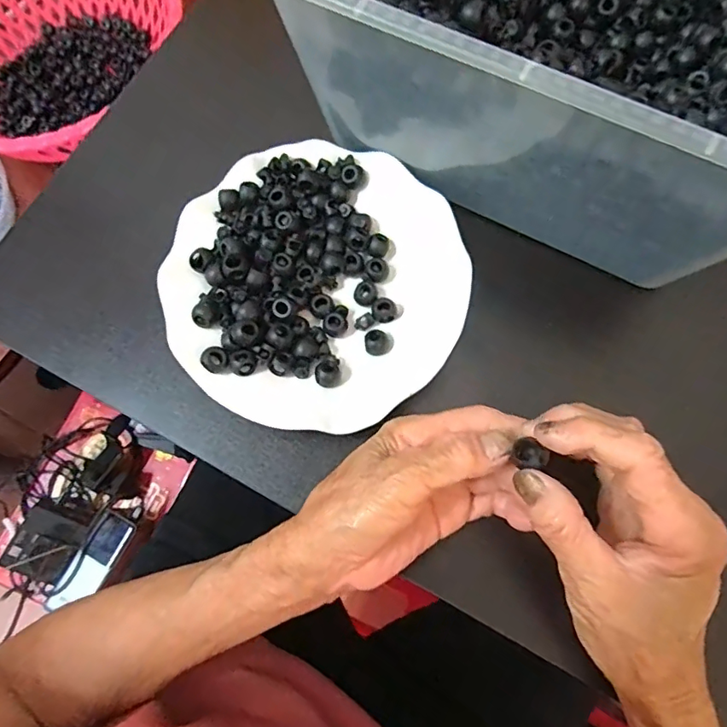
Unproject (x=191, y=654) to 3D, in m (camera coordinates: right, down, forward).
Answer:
(-0.094, 0.160, 0.283)

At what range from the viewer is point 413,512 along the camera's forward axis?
0.235 metres

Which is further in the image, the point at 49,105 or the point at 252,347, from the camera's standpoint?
the point at 49,105

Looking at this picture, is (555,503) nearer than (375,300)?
Yes

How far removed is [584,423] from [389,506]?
0.302ft

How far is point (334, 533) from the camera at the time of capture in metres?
0.237

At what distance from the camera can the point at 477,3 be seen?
25.1cm

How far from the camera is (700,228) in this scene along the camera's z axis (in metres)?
0.250

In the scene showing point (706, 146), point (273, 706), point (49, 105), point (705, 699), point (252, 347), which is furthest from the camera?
point (49, 105)

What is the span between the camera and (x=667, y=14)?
312mm

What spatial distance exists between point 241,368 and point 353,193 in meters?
0.136

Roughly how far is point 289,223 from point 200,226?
5.6cm

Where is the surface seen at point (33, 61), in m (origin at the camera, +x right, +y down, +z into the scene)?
(-0.409, -0.375, 0.638)

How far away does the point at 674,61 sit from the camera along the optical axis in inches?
11.98

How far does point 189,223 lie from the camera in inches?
12.73

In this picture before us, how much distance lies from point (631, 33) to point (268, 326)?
29.4cm

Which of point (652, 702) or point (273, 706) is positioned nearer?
point (652, 702)

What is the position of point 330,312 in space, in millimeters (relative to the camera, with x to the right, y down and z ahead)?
(-20, -31, 314)

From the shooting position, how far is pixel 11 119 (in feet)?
2.025

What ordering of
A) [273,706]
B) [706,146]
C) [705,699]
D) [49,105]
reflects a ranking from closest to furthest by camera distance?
[706,146] → [705,699] → [273,706] → [49,105]

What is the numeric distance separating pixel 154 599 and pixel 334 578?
0.114m

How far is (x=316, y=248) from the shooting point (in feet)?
1.061

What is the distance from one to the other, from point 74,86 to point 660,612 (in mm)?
775
